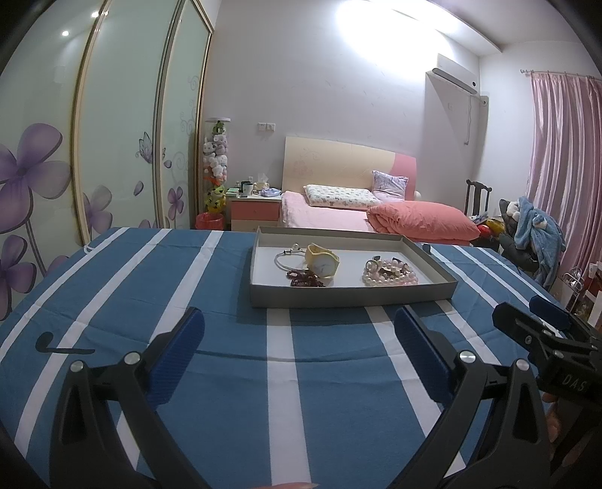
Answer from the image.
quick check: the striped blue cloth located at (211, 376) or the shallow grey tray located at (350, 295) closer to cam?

striped blue cloth

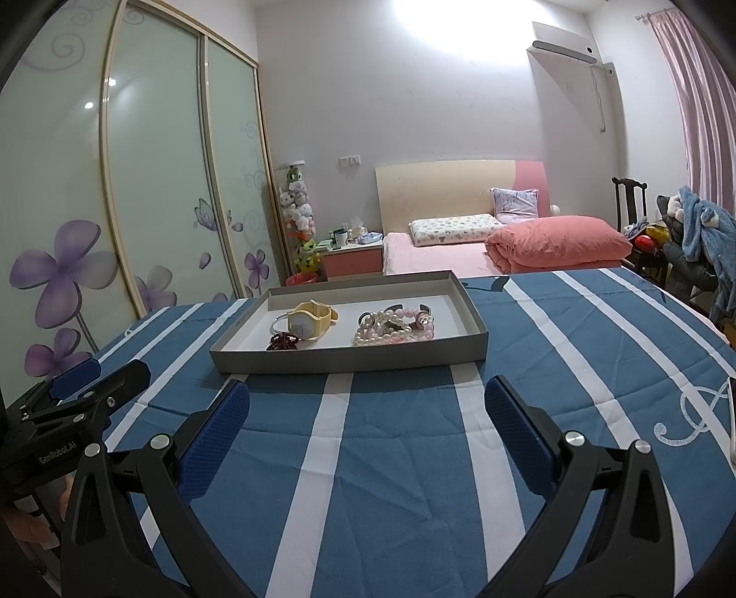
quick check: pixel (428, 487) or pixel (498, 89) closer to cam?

pixel (428, 487)

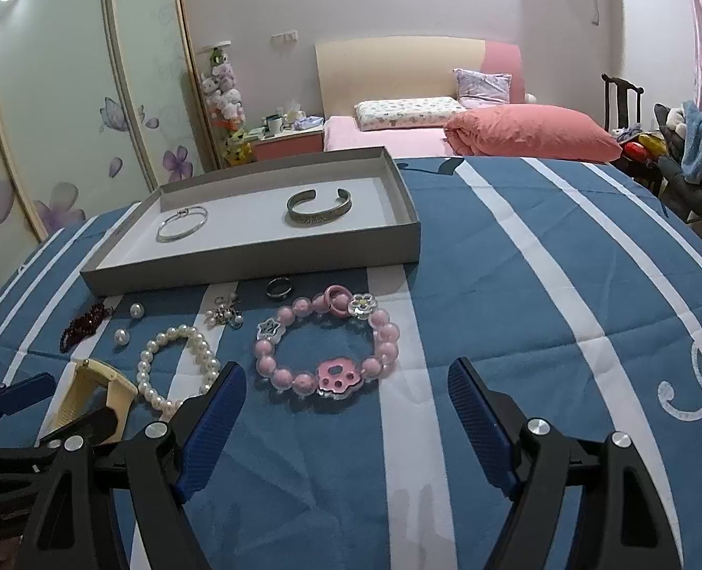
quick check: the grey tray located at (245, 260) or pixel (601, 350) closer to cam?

pixel (601, 350)

